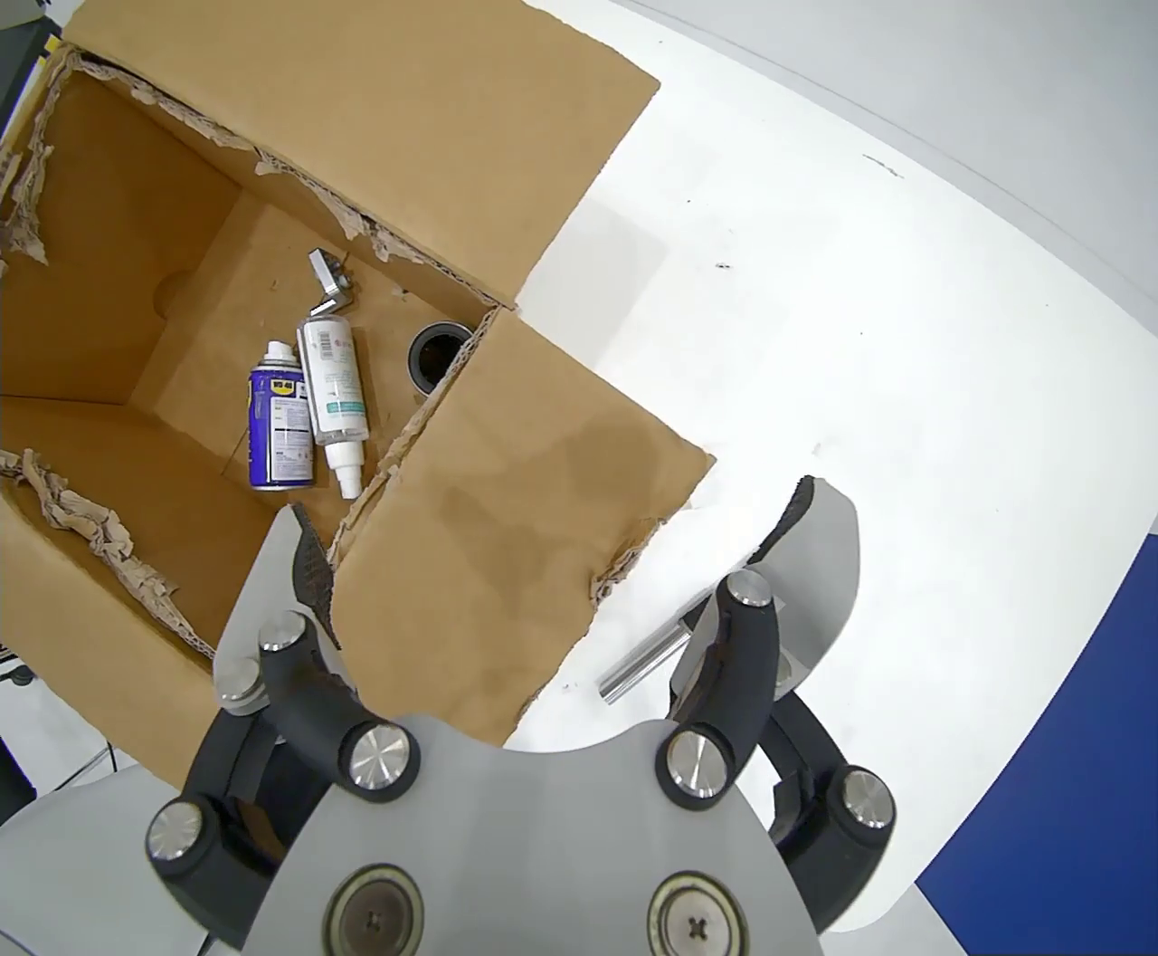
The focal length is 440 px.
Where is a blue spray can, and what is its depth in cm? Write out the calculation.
Location: (279, 429)
Opposite edges: (279, 341), (281, 490)
Size in pixels = √((281 − 279)² + (490 − 341)²) = 149 px
Physical size ≈ 11.3 cm
Distance = focal length × physical size ÷ size in pixels = 440 × 11.3 ÷ 149 = 33.4 cm
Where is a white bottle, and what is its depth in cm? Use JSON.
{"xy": [323, 339], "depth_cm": 31.6}
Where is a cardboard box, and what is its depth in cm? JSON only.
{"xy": [178, 160], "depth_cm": 28.6}
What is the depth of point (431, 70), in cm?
18.2
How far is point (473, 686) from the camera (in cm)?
21.7
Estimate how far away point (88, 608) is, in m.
0.212
